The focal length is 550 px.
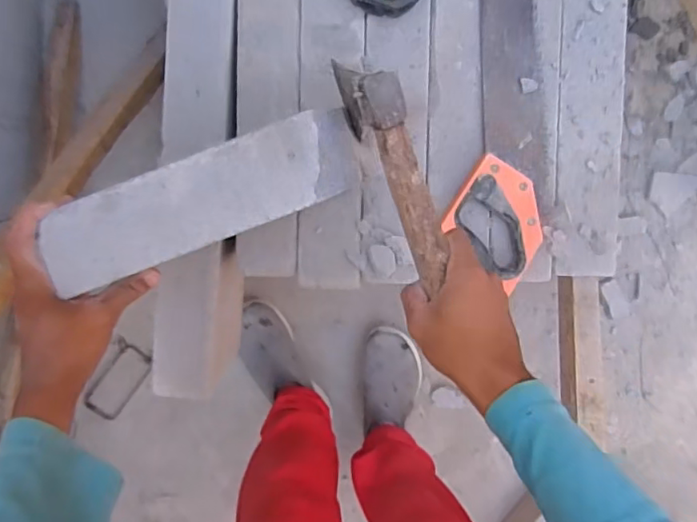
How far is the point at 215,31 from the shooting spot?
0.607 m

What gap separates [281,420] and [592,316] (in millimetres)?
508

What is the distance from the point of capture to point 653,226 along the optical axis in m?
1.028

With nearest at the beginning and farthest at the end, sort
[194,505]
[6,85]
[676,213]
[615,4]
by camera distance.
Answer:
[615,4], [6,85], [676,213], [194,505]

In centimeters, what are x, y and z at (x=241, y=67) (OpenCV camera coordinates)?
(-12.6, -22.6, 62.0)

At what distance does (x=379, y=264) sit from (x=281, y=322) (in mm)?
431

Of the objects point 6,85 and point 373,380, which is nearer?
point 6,85

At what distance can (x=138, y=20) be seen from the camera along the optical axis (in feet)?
3.229

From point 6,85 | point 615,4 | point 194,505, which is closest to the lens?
point 615,4

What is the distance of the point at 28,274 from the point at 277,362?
0.622 m

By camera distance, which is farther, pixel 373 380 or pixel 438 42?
pixel 373 380

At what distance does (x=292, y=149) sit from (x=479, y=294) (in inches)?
7.36

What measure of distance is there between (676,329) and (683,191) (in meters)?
0.259

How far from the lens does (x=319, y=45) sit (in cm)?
60.8

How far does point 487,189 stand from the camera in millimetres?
622

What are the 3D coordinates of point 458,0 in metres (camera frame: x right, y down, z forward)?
(0.124, -0.296, 0.600)

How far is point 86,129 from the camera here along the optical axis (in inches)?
29.15

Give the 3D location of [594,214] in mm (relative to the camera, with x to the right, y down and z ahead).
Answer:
(282, -56, 641)

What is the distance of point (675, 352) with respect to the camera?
42.30 inches

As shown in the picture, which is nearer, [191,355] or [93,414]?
[191,355]

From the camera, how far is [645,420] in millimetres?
1090

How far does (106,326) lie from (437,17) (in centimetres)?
47.0

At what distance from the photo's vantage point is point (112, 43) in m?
0.985
